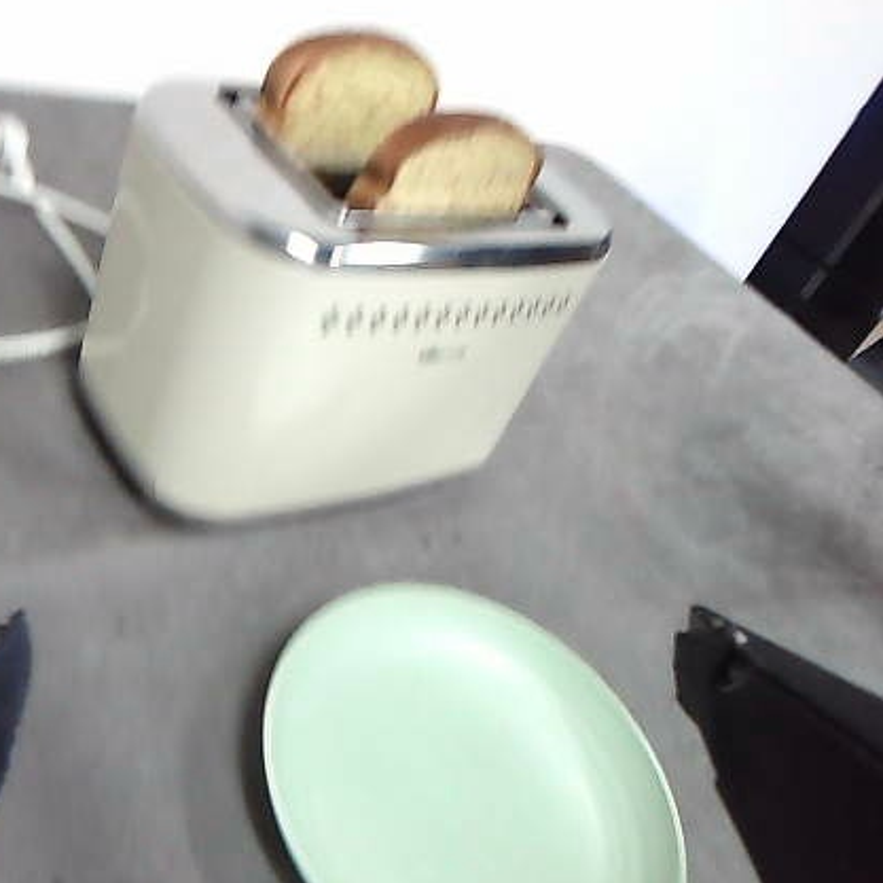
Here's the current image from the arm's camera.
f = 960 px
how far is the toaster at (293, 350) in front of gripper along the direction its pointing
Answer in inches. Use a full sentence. Along where the gripper points, the separation between its tips and the toaster at (293, 350) is 11.8 inches.
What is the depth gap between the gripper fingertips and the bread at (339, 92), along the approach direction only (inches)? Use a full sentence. Depth-wise, along the approach, the bread at (339, 92) lies in front of the fingers by 15.1 inches.
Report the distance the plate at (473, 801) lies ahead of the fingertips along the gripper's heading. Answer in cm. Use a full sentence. For the fingertips to be even with the plate at (473, 801), the arm must advance 23.5 centimeters.
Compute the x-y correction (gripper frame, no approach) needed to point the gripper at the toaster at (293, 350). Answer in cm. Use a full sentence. Move the gripper 2.9 centimeters to the left and 3.7 centimeters down.
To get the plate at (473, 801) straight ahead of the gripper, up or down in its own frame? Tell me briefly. Go down.
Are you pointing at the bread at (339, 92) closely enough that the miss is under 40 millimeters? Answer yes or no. no
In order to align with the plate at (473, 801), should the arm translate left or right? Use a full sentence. To reach the plate at (473, 801), the hand has to go right.
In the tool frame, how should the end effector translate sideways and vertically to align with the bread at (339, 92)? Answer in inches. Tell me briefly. Shift 0.4 inches to the left and 2.8 inches up.
